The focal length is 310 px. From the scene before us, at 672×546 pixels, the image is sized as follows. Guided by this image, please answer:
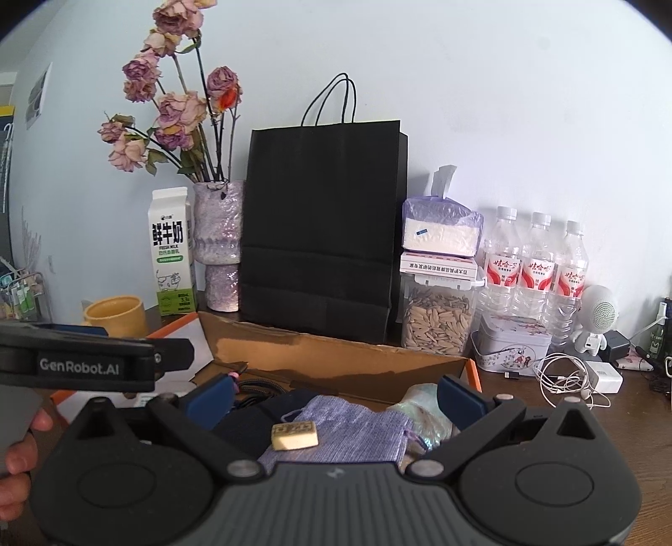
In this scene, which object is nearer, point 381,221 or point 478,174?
point 381,221

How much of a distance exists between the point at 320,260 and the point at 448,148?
0.28m

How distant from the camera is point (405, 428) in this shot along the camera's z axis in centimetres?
21.1

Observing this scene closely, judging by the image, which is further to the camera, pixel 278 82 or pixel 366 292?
pixel 278 82

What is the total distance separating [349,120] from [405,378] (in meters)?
0.43

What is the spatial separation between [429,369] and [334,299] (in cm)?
20.7

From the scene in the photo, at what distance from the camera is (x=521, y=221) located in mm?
424

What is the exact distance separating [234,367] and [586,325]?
1.807ft

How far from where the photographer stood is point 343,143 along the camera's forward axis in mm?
404

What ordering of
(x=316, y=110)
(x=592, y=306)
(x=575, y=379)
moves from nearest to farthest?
1. (x=575, y=379)
2. (x=592, y=306)
3. (x=316, y=110)

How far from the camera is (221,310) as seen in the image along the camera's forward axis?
55.6 cm

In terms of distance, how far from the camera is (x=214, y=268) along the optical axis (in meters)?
0.54

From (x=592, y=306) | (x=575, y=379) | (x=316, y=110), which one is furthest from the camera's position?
(x=316, y=110)

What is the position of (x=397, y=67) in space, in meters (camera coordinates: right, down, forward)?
(0.105, -0.405, 0.418)

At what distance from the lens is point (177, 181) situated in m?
0.64

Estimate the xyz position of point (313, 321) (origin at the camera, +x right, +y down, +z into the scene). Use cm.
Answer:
(-3.6, 2.9, 49.0)

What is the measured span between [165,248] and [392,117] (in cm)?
45.2

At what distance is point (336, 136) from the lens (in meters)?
0.41

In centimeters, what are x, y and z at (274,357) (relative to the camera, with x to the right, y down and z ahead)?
(-7.2, 6.2, 35.2)

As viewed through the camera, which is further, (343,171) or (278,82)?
(278,82)

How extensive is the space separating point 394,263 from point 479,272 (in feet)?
0.39

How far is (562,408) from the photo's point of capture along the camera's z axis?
0.07m

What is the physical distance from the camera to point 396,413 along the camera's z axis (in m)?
0.23
